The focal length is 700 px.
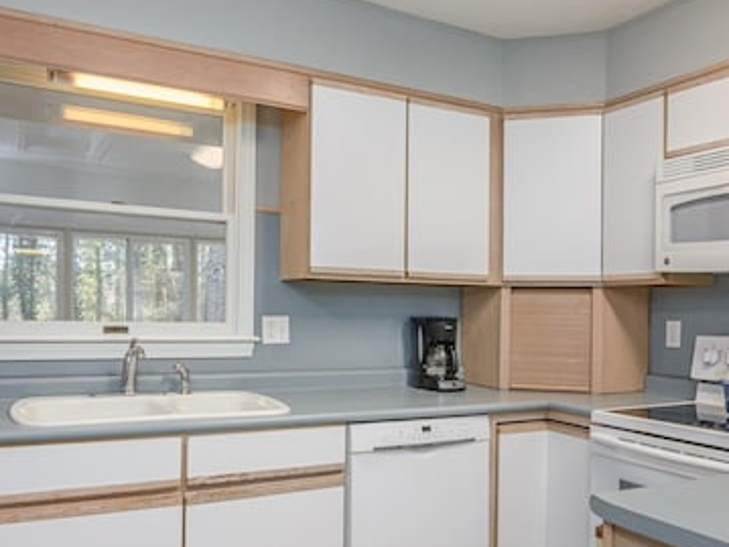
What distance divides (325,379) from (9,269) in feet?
4.21

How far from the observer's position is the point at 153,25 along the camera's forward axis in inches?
97.9

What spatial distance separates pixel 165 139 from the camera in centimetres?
286

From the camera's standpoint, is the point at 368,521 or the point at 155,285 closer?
the point at 368,521

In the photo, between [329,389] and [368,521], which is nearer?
[368,521]

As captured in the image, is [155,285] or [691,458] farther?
[155,285]

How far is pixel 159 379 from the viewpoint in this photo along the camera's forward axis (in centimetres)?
268

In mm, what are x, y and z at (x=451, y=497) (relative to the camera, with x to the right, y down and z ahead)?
(325, 832, 2524)

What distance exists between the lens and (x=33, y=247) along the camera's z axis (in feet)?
8.51

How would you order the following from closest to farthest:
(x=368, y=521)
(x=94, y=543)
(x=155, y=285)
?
(x=94, y=543)
(x=368, y=521)
(x=155, y=285)

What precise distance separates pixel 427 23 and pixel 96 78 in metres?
1.36

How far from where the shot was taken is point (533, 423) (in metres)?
2.72

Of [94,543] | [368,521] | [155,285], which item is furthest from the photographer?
[155,285]

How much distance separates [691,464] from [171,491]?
158 centimetres

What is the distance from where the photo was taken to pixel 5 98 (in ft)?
8.47

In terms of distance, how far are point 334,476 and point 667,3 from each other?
223 centimetres

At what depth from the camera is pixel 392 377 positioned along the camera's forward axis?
316 cm

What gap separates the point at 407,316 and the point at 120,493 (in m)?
1.58

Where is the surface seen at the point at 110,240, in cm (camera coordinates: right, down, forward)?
(-97, -12, 272)

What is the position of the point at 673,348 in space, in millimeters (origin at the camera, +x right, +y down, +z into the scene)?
(1345, 330, 2975)

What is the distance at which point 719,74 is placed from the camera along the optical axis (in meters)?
2.55

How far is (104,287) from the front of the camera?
269cm

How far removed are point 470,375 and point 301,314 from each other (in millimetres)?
861
